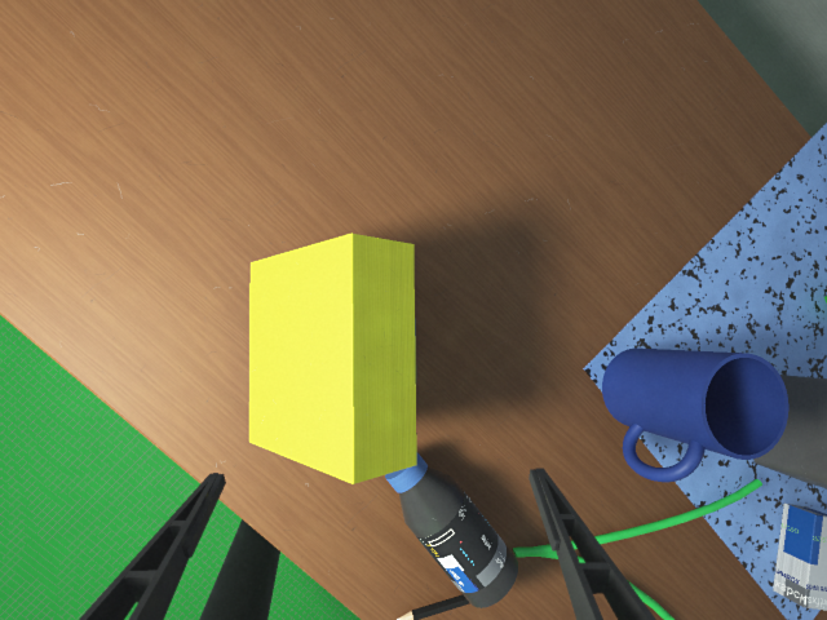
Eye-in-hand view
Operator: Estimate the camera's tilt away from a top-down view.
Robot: 12°
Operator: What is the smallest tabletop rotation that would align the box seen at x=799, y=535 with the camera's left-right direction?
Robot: 78°
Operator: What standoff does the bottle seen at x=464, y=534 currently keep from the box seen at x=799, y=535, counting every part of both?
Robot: 28.0 centimeters
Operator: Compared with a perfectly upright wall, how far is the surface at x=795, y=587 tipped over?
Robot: 0°
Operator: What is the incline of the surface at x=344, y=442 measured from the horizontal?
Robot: 58°
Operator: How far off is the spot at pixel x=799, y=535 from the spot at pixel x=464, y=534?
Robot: 33.6 centimeters
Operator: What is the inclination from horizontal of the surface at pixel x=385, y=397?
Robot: 32°
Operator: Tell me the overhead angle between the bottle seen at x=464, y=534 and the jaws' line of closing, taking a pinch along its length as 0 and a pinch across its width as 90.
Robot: 52°
